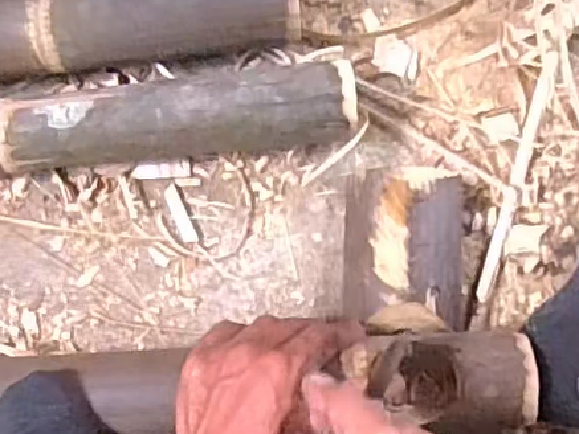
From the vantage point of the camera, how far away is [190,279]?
57.6 centimetres

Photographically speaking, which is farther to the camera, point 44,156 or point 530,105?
point 530,105

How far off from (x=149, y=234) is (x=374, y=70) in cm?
20.8

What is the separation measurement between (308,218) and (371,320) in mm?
100

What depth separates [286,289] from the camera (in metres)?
0.577

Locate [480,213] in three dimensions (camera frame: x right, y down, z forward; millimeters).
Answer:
(135, -1, 584)

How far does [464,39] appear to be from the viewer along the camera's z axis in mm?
597

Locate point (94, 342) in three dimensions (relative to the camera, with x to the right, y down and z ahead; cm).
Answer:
(-15.1, 9.7, 56.8)

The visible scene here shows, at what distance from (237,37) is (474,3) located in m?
0.182

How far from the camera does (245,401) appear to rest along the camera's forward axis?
43.3 cm

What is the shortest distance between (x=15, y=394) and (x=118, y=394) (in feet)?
0.224

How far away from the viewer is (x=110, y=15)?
0.519 metres

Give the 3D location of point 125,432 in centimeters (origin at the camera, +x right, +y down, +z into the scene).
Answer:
(-10.9, 14.3, 48.6)

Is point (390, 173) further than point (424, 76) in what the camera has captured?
No

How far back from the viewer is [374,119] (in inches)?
23.07

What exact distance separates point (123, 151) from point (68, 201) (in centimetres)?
7.3

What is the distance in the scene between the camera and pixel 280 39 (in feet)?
1.794

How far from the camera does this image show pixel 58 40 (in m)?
0.524

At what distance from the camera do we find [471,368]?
48.2 cm

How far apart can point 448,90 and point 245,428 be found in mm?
301
